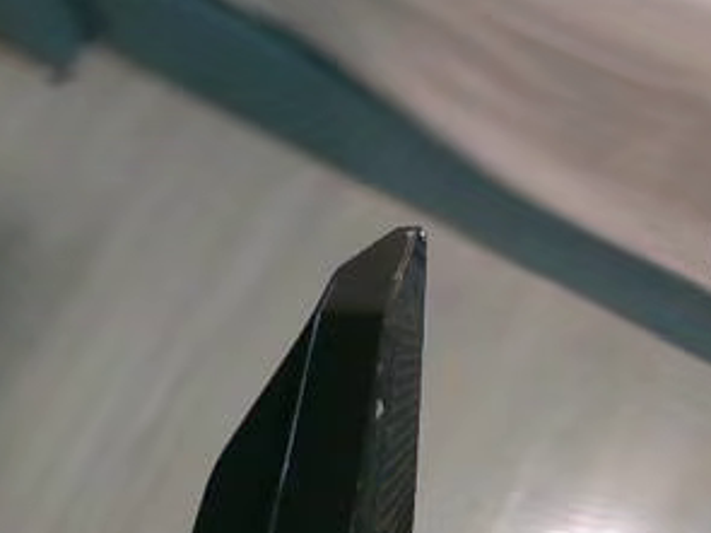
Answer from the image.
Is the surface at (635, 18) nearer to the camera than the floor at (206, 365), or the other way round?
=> surface at (635, 18)
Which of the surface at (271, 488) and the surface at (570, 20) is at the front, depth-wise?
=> surface at (271, 488)
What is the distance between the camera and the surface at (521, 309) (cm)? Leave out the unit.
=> 83.5
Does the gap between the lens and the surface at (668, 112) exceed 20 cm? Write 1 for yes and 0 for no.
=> 1
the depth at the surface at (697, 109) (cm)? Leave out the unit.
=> 45.8
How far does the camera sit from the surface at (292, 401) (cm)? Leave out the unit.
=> 8.4
